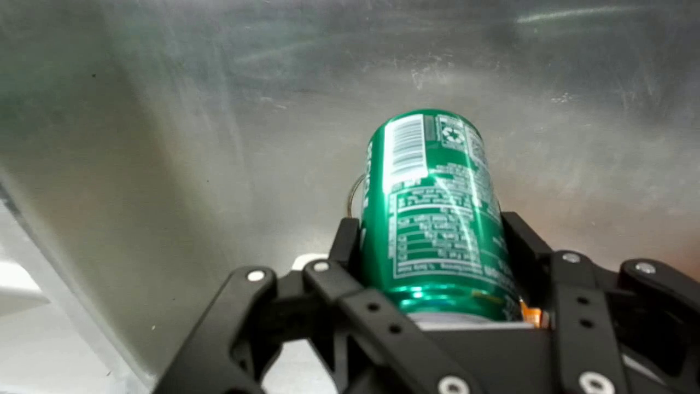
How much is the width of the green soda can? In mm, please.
52
